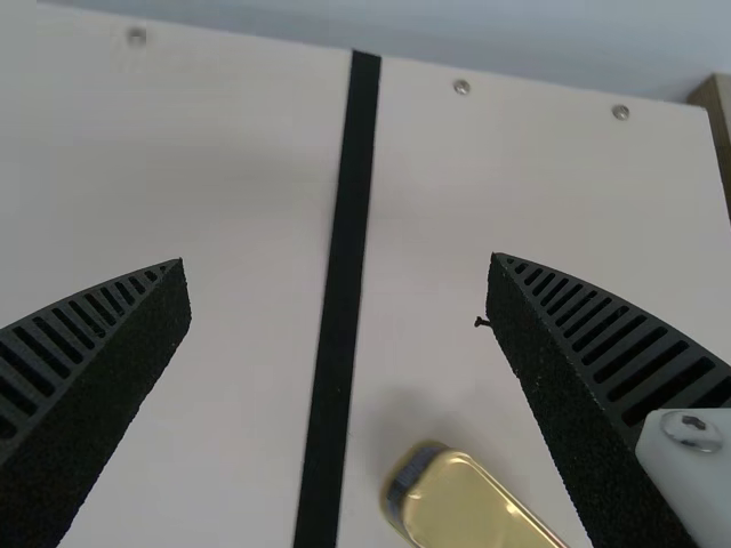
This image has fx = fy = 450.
Work out how far the spot at x=463, y=75 is from the camera's viewpoint. Tell me briefly.
Depth: 36.2 centimeters.
what is distance of the spot at x=287, y=122 to the camera
Tell me briefly.
Its depth is about 32.9 centimeters.
What distance separates the spot at x=251, y=395 from the camera? Tell me briefly.
Roughly 26.8 centimeters.
Guess how far the spot at x=280, y=413 is from the lens. Tell me briefly.
26.6 centimeters or so.
Please compute the straight-line distance between the spot at x=187, y=227 and the spot at x=314, y=341. Tell me briefly.
I'd say 11.3 centimeters.
